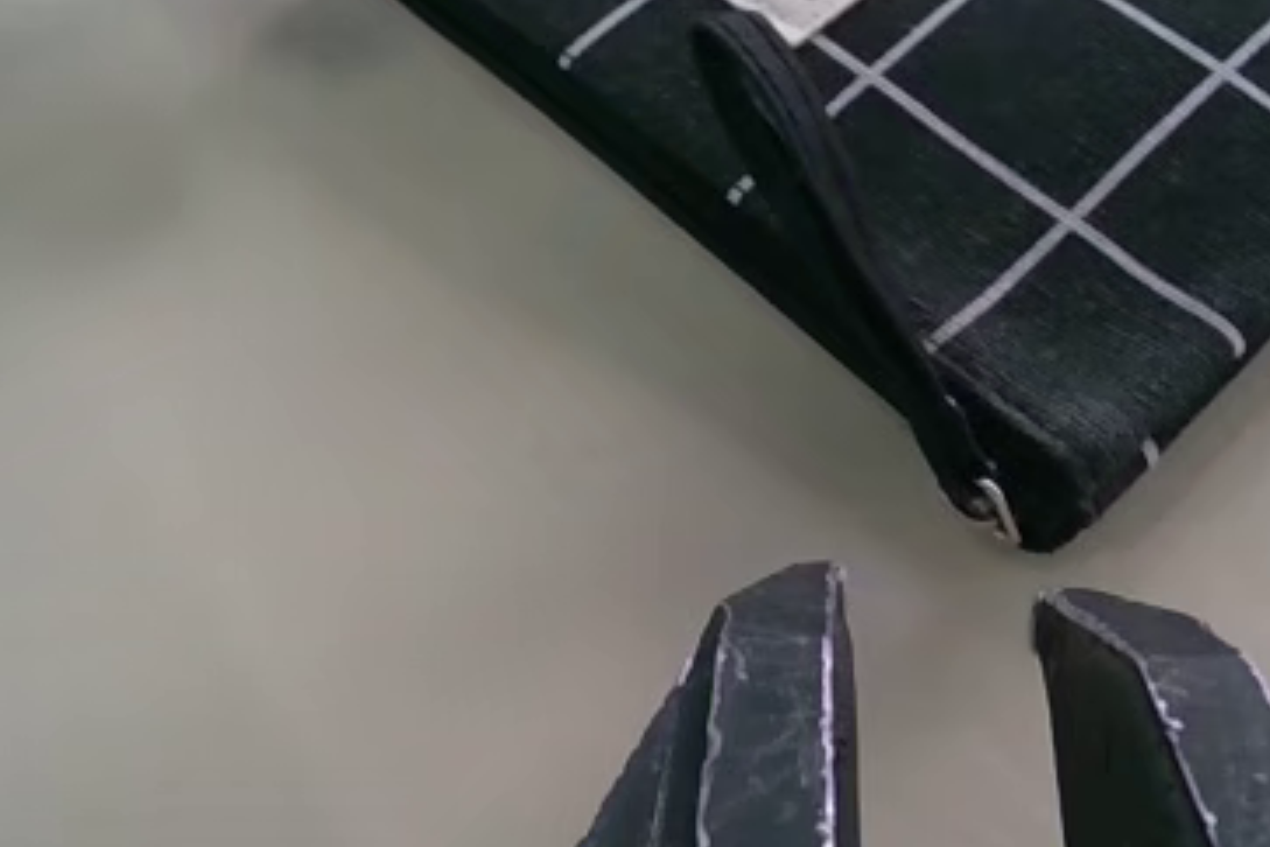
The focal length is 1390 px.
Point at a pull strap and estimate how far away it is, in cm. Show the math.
Pixel: (771, 113)
Opposite edges: (724, 17), (976, 521)
Size in pixels = √((976 − 724)² + (521 − 17)²) = 563 px
Real size ≈ 7.8 cm
Distance = focal length × real size / size in pixels = 1390 × 7.8 / 563 = 19.3 cm
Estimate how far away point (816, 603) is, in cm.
8.3
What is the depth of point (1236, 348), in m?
0.196
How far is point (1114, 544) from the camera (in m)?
0.190
